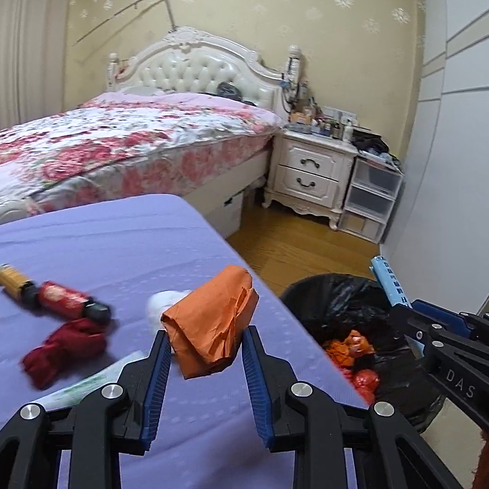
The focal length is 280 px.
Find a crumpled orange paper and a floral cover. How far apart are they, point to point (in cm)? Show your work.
Crumpled orange paper: pixel (209, 321), depth: about 11.4 cm
Floral cover: pixel (111, 146), depth: about 69.7 cm
Difference across the image: about 45.2 cm
Depth difference = 69.7 - 11.4 = 58.3 cm
Total distance = sqrt(difference across the image^2 + depth difference^2) = sqrt(45.2^2 + 58.3^2) = 73.8 cm
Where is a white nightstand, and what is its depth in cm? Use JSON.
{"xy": [311, 173], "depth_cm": 158.9}
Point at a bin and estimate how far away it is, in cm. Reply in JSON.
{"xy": [338, 296], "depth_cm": 40.0}
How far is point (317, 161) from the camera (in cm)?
153.2
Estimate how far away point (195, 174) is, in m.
0.996
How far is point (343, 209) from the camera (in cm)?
163.1
